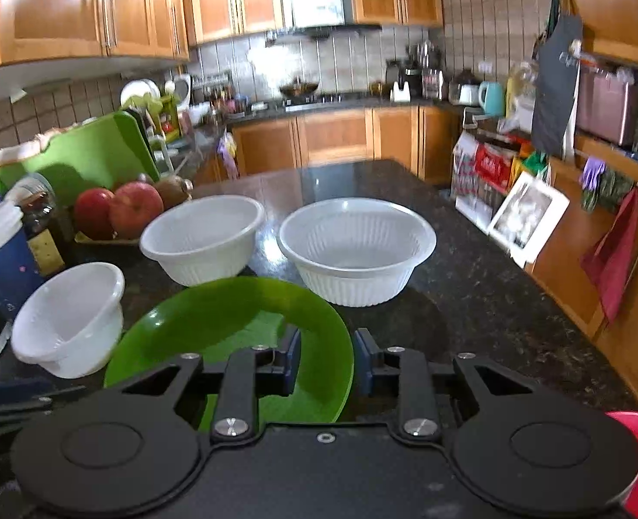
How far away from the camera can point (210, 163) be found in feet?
5.129

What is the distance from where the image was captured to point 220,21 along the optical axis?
2055 mm

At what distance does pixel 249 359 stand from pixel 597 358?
0.900 feet

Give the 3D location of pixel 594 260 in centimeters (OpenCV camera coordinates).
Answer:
(123.4, 0.5, 106.5)

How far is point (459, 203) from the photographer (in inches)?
80.74

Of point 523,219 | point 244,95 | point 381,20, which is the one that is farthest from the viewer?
point 244,95

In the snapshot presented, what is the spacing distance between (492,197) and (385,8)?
6.163 ft

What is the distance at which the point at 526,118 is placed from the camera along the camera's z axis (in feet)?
4.632

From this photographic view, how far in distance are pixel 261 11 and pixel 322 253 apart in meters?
2.732

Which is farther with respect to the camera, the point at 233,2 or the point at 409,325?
the point at 233,2

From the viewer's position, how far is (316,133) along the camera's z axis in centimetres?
248.2

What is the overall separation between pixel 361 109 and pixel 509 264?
2441 millimetres

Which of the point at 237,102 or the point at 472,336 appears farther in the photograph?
the point at 237,102

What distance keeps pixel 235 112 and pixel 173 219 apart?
2.555m

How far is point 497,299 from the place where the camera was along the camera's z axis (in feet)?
0.869

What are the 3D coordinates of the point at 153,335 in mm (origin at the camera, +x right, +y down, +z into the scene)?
(-145, 66, 251)

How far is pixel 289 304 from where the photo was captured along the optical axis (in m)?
0.275

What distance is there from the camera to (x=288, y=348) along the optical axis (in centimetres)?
10.6

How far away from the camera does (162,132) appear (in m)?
1.671

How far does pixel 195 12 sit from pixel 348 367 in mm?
2938

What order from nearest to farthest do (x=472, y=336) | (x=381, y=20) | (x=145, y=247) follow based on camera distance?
1. (x=472, y=336)
2. (x=145, y=247)
3. (x=381, y=20)

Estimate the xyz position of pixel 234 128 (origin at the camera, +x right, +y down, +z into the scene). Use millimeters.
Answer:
(-670, -1030, 2342)

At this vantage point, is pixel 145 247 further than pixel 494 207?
No
